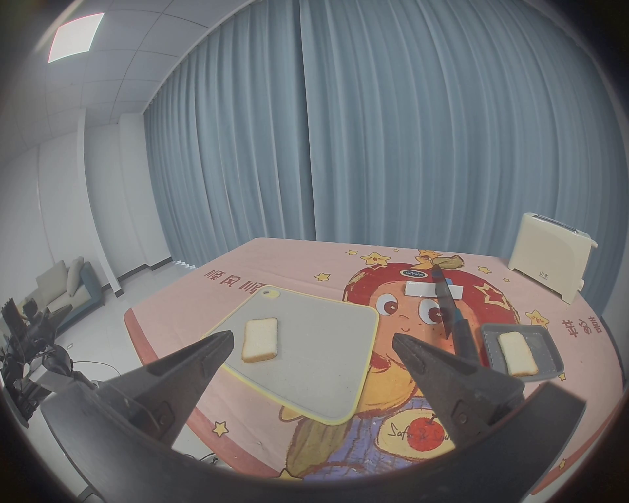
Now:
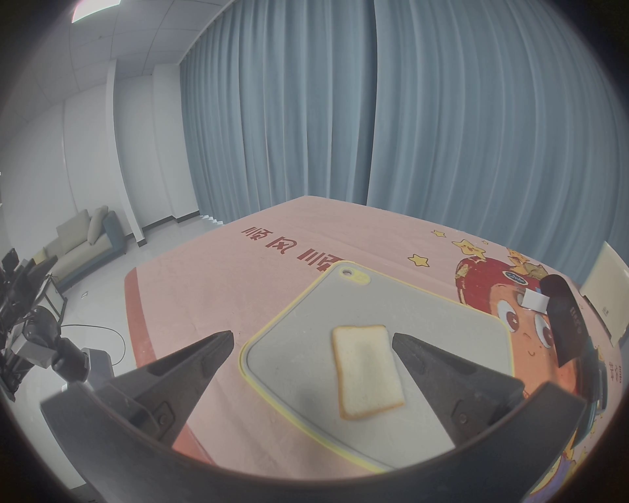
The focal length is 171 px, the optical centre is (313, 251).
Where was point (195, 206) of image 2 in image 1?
[167, 252]
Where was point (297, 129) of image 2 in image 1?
[250, 176]
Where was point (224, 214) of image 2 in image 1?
[196, 258]
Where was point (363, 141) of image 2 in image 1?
[305, 181]
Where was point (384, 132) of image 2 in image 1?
[320, 171]
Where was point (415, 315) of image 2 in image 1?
[302, 311]
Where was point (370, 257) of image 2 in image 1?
[286, 280]
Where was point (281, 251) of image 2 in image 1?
[229, 285]
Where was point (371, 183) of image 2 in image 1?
[316, 216]
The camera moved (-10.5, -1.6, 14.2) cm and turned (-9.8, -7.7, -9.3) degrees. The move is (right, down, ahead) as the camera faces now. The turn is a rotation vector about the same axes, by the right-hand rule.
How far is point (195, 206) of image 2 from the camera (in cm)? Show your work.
In image 1: (167, 252)
Lens distortion: too large to triangulate
Estimated depth ~ 270.8 cm
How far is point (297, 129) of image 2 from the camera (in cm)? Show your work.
In image 1: (250, 176)
Lens distortion: too large to triangulate
Estimated depth ~ 104.3 cm
